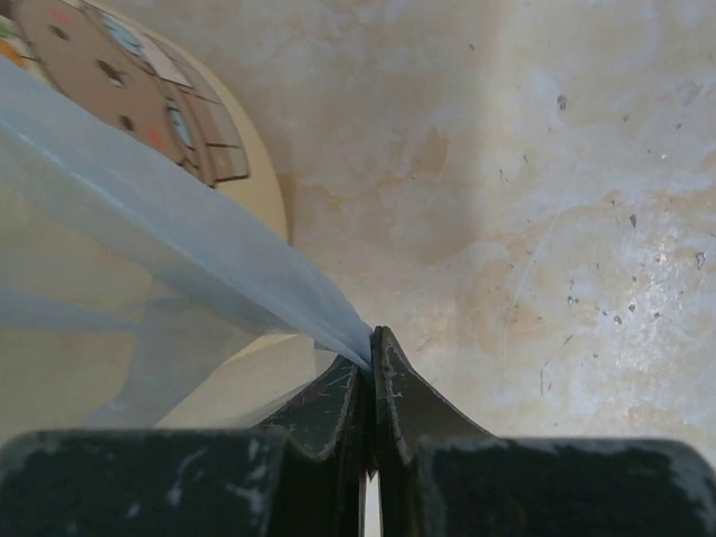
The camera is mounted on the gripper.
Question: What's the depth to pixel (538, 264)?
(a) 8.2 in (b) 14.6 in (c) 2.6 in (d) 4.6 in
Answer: a

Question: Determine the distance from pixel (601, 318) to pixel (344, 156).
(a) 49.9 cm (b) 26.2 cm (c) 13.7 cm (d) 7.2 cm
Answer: c

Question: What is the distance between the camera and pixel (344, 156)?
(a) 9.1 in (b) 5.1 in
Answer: a

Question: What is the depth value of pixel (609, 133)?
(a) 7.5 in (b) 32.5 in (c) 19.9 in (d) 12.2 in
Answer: a

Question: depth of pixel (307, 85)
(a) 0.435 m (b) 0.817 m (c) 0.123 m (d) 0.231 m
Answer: d

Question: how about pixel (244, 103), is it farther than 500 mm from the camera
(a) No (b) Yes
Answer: a

